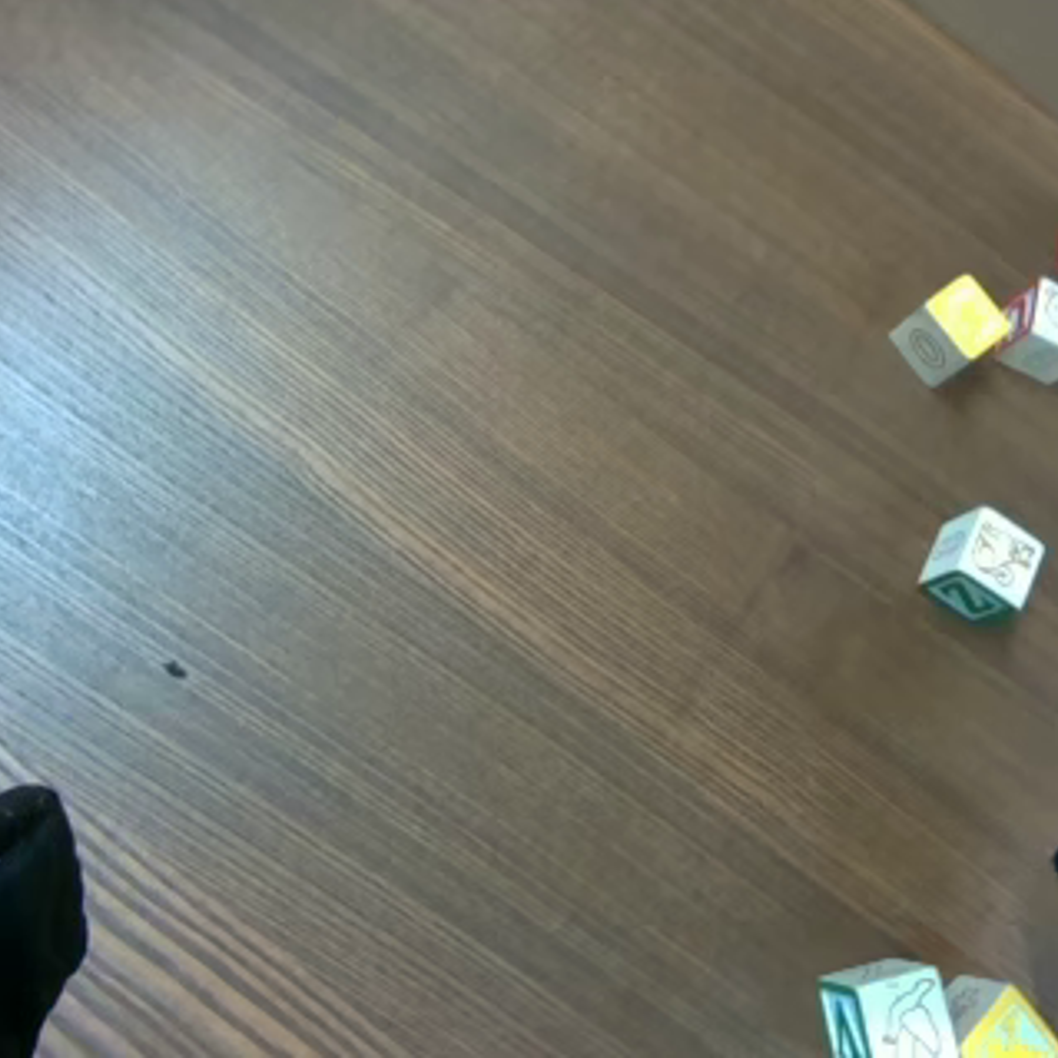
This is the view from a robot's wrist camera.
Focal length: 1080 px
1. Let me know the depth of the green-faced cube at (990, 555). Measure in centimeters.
Roughly 40.5 centimeters
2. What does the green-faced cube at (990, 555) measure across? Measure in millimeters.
Roughly 39 millimeters
